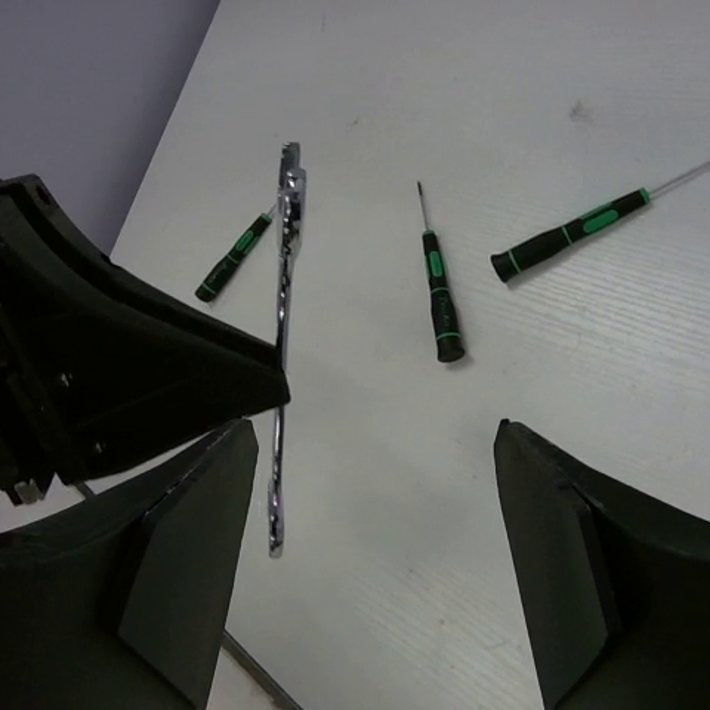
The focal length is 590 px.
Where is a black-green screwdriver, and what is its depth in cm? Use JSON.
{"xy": [221, 274], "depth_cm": 52.0}
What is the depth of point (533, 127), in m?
0.39
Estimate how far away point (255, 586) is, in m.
0.43
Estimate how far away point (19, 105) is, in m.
0.59
